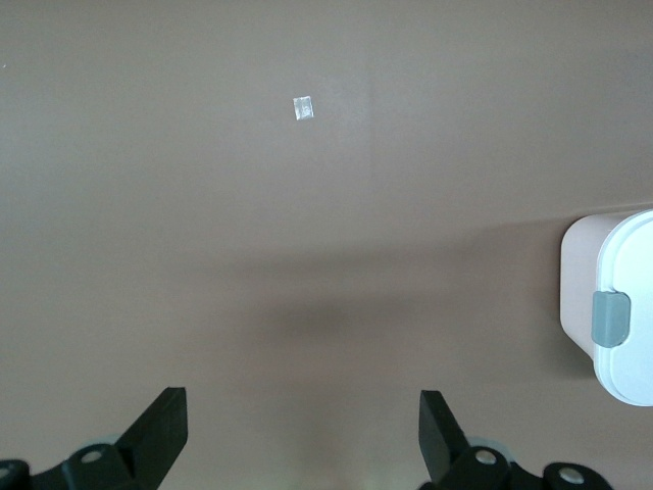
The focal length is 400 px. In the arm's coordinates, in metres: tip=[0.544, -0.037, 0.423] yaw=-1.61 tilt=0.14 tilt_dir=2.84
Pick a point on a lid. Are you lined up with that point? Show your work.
Lid: pixel (622, 315)
Going straight down, the gripper lands at: (333, 226)
Gap right in the picture ≈ 0.334 m
Gap up in the picture ≈ -0.083 m
Picture right, in the arm's axes = (cos(yaw), sin(yaw)) = (cos(-1.61), sin(-1.61)) = (-0.039, -0.999)
Picture up, in the arm's axes = (-sin(yaw), cos(yaw)) = (0.999, -0.039)
Move = gap right * picture right + gap up * picture up = 0.334 * (-0.039, -0.999) + (-0.083) * (0.999, -0.039) = (-0.096, -0.330) m
Goal = tip + move = (0.544, -0.037) + (-0.096, -0.330) = (0.448, -0.367) m
Distance to move = sqrt((-0.096)^2 + (-0.330)^2) = 0.344 m
Lined up (within 0.02 m)? 0.344 >= 0.02, so no
